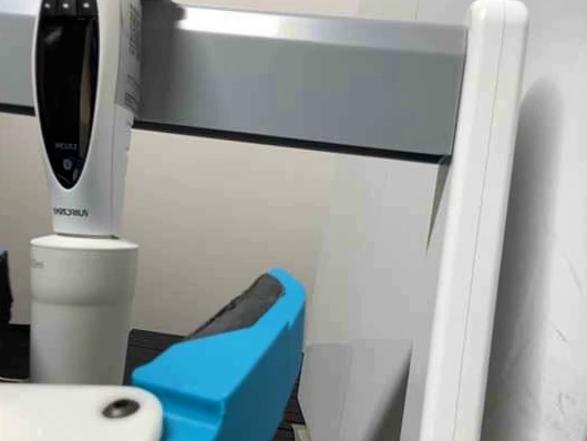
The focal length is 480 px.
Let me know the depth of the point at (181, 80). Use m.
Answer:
~0.196m
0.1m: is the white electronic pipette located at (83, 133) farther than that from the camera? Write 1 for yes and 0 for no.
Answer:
1
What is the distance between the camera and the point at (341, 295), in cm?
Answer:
~41.7cm
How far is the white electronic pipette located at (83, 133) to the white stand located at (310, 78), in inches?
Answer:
~3.4in
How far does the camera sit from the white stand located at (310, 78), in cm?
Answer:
~19.1cm
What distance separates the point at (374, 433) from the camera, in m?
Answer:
~0.310m
